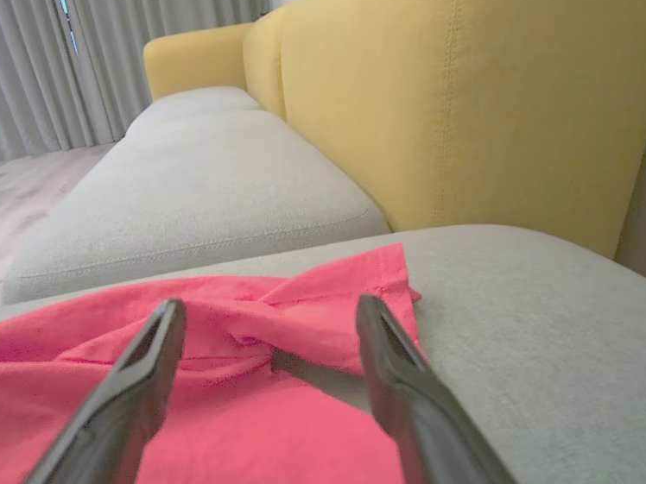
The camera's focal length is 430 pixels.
estimated 3D distance, the yellow backrest at [445, 87] to the spot at [233, 135] (inches) = 23.9
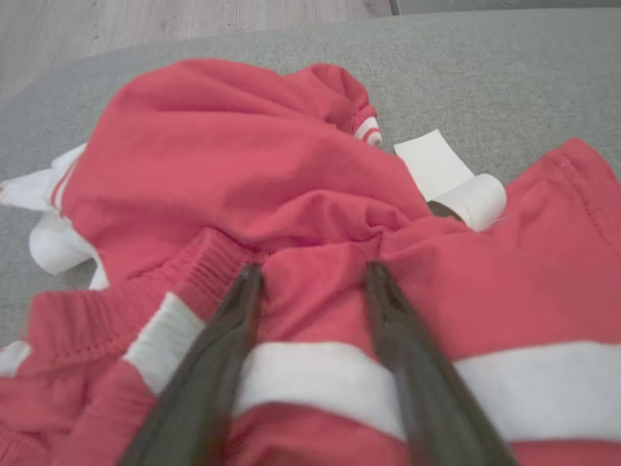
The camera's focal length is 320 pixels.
estimated 3D distance, the spot at [200, 24] to the spot at [125, 20] (inches) = 7.6
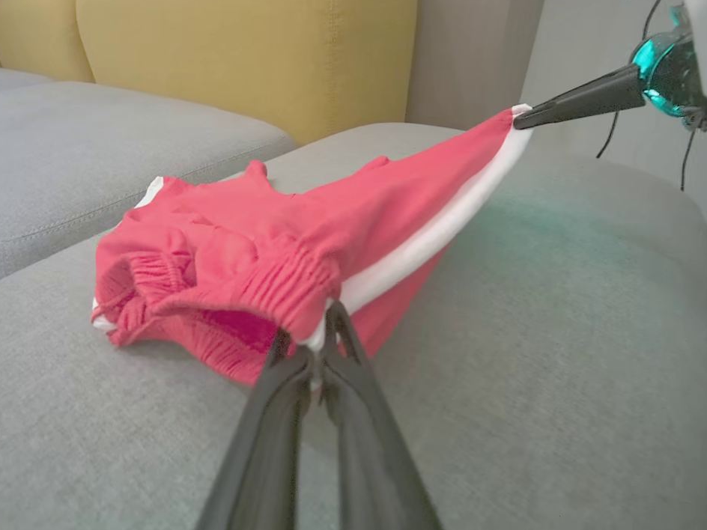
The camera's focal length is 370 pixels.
estimated 3D distance, the yellow backrest at [247, 55] to the spot at [513, 300] (inches) = 29.8
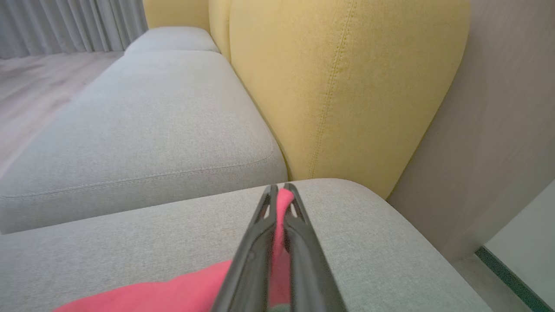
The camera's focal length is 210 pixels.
estimated 3D distance, the spot at [368, 23] to the wall panel at [498, 130] (inches) = 12.5
